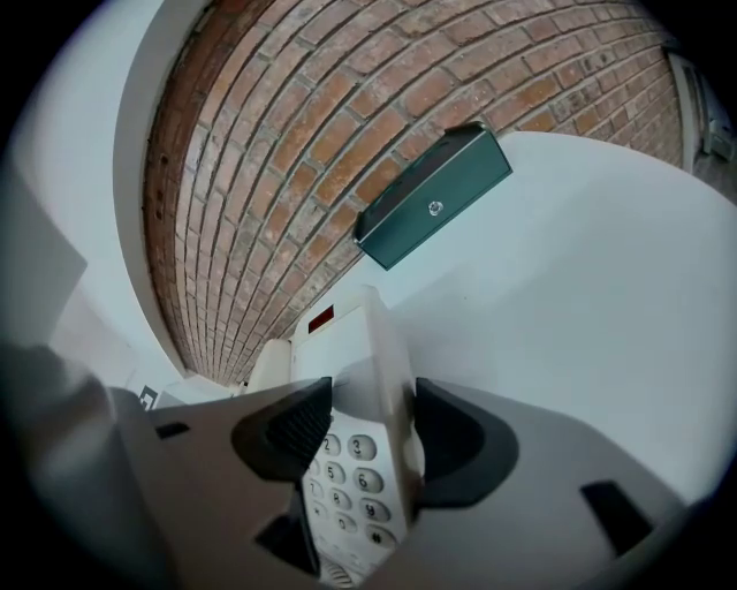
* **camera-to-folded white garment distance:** folded white garment not visible
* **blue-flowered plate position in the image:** can't see any blue-flowered plate
